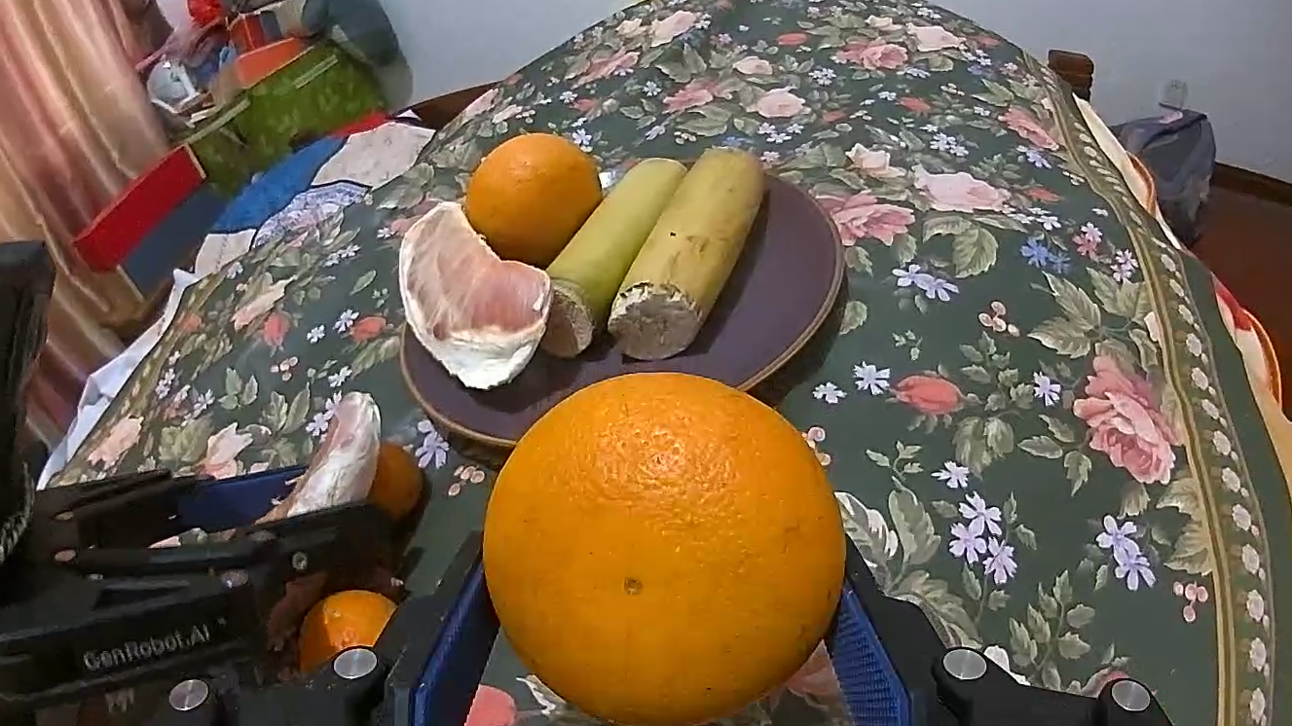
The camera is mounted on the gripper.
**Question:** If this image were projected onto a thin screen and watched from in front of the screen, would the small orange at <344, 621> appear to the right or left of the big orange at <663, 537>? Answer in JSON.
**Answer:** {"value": "left"}

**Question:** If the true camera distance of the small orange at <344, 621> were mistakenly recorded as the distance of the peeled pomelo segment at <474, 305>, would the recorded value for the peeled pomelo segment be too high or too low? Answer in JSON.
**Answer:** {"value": "too low"}

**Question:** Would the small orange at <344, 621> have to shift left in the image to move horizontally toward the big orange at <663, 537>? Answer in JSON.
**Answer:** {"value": "no"}

